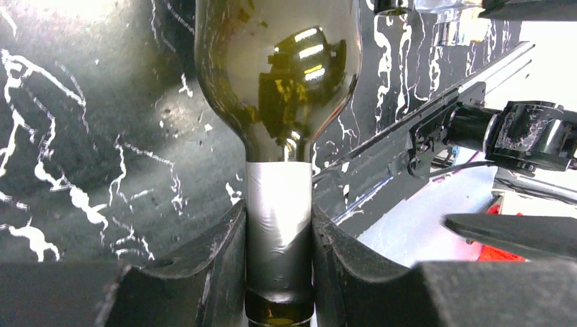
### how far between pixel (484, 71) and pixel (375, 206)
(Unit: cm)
It's about 30.6 cm.

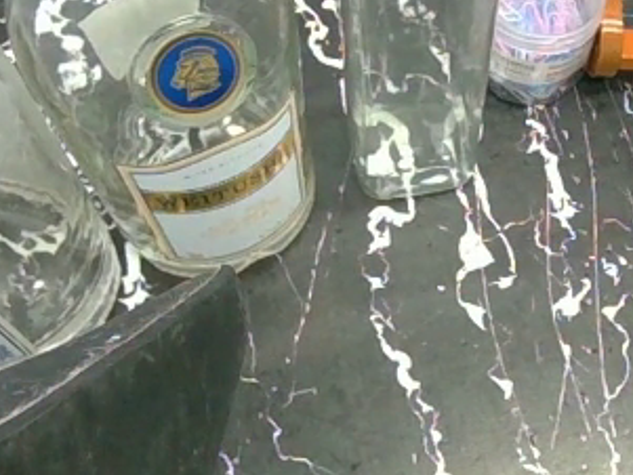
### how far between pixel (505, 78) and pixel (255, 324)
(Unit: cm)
It's about 16.1 cm.

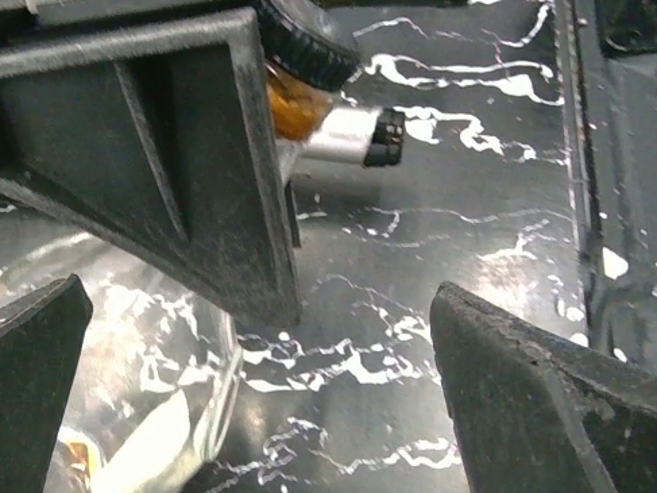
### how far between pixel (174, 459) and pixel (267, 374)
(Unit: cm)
It's about 6.1 cm.

